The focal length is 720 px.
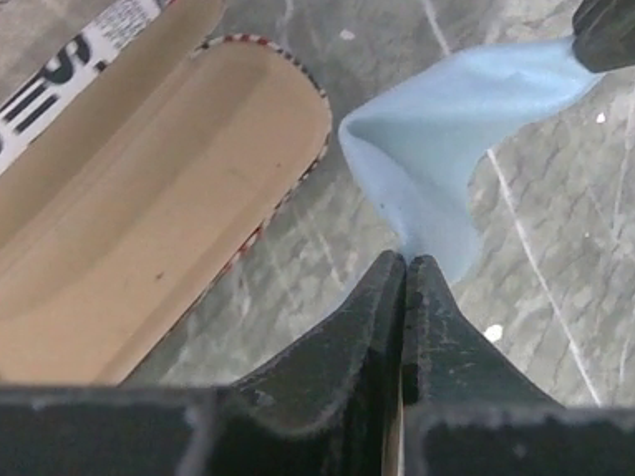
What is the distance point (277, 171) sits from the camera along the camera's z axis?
0.27 m

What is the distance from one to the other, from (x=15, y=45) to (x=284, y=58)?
0.281 feet

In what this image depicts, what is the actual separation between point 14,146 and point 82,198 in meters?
0.08

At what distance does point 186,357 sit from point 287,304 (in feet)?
0.14

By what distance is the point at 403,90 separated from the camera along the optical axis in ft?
0.60

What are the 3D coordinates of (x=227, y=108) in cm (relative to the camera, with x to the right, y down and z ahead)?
(-3.2, -4.8, 27.2)

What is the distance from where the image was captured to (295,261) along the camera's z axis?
28.2 cm

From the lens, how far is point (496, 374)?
0.08 metres

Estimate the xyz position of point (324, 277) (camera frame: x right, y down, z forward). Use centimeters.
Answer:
(0.4, 1.5, 28.3)

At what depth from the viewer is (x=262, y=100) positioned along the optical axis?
272mm

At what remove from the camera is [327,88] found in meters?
0.28

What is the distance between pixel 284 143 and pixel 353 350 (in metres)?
0.19

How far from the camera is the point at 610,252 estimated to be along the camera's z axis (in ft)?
0.93

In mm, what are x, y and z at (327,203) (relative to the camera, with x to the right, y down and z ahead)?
(5, -14, 281)

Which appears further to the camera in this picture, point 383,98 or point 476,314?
point 476,314

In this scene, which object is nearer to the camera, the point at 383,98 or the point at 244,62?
the point at 383,98

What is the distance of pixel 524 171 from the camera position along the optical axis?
0.918 ft

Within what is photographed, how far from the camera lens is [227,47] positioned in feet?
0.86

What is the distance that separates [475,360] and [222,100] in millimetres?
202
